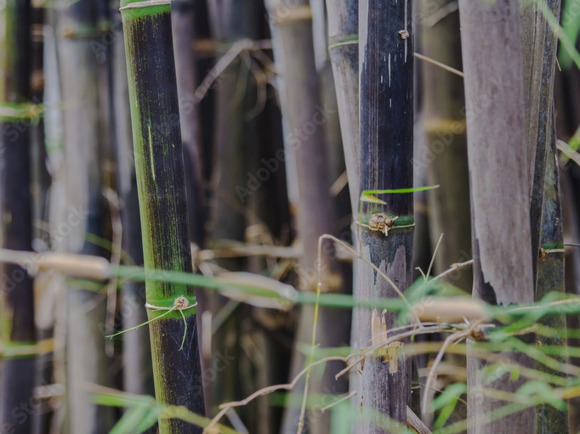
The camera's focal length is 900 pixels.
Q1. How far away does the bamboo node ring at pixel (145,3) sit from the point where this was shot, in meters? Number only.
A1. 0.780

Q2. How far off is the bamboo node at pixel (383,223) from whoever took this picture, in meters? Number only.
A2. 0.729

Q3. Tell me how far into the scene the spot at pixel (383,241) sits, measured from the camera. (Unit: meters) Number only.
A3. 0.738

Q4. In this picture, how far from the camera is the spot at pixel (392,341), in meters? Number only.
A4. 0.707

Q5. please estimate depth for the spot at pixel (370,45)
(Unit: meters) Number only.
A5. 0.727

